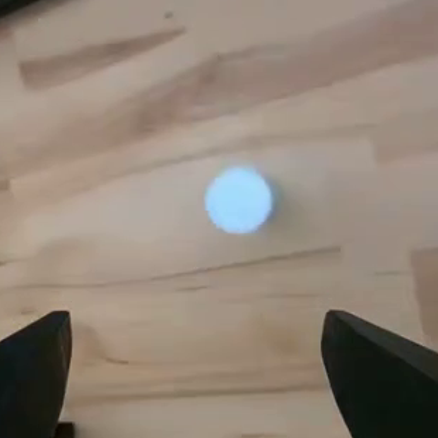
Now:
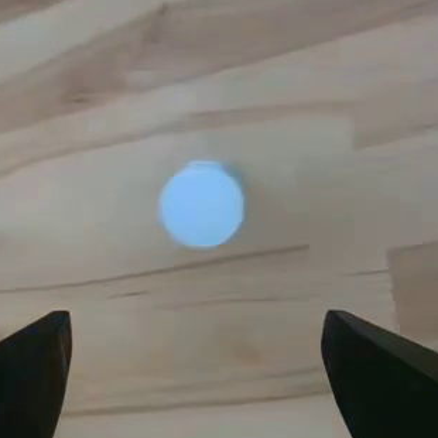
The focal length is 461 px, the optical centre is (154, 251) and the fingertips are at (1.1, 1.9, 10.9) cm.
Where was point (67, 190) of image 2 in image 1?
[135, 202]
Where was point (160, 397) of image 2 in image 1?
[208, 384]
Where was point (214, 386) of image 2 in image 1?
[257, 374]
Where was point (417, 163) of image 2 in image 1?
[432, 175]
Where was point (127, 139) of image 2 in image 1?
[185, 159]
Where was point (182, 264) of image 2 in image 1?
[228, 264]
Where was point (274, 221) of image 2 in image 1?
[308, 225]
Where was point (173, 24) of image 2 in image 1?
[225, 69]
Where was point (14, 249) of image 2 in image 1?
[90, 251]
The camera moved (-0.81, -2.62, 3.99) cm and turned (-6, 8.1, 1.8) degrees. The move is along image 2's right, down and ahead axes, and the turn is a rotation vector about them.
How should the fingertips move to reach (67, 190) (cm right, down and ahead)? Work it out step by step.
In image 1: (135, 202)
Lens distortion: small
Corrected for the turn = (135, 202) rotated by (6, -8.1, -1.8) degrees = (66, 153)
Parallax in y = 153 - 190 = -37 px
Pixels from centre = 153 - 251 = -98 px
Depth = (focal length * move down - pixels from centre * move ahead) / parallax = (461 * (-2.62) - (-98) * 3.99) / (-37) = (-1207.82 - (-391.02)) / (-37) = -816.8 / (-37) = 22.1 cm
Right of the camera = (x - centre x) * depth / focal length = (67 - 154) * 22.1 / 461 = -4.2 cm
Down from the camera = (y - centre y) * depth / focal length = (190 - 251) * 22.1 / 461 = -2.9 cm
Offset = (right, down, depth) - fingertips = (-4.2, -2.9, 22.1) - (1.1, 1.9, 10.9) = (-5.3, -4.8, 11.2) cm
Between the fingers? no
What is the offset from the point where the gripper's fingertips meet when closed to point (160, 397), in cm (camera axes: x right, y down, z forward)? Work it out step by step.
In image 1: (208, 384)
Lens distortion: small
Corrected for the turn = (208, 384) rotated by (6, -8.1, -1.8) degrees = (145, 332)
Parallax in y = 332 - 397 = -65 px
Pixels from centre = 332 - 251 = 81 px
Depth = (focal length * move down - pixels from centre * move ahead) / parallax = (461 * (-2.62) - 81 * 3.99) / (-65) = (-1207.82 - 323.19) / (-65) = -1531.01 / (-65) = 23.6 cm
Right of the camera = (x - centre x) * depth / focal length = (160 - 154) * 23.6 / 461 = 0.3 cm
Down from the camera = (y - centre y) * depth / focal length = (397 - 251) * 23.6 / 461 = 7.5 cm
Offset = (right, down, depth) - fingertips = (0.3, 7.5, 23.6) - (1.1, 1.9, 10.9) = (-0.8, 5.6, 12.7) cm
Between the fingers? no
